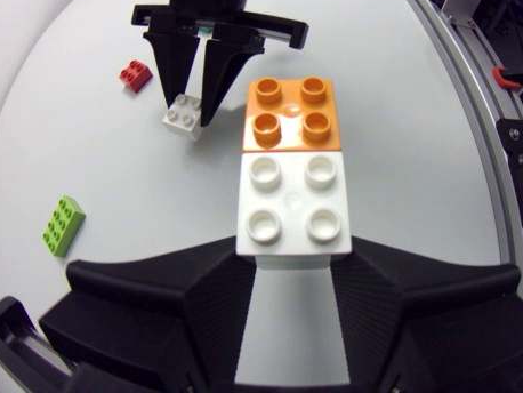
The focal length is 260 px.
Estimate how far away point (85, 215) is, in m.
0.210
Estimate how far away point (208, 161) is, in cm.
23.2
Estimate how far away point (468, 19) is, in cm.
26.3
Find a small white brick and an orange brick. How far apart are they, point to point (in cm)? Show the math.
Small white brick: at (292, 200), depth ~ 7.2 cm
Orange brick: at (292, 125), depth ~ 8.5 cm
Offset across the image ~ 2.3 cm
Depth offset = 8.5 - 7.2 = 1.3 cm
Distance = sqrt(offset across the image**2 + depth offset**2) = sqrt(2.3**2 + 1.3**2) = 2.6 cm
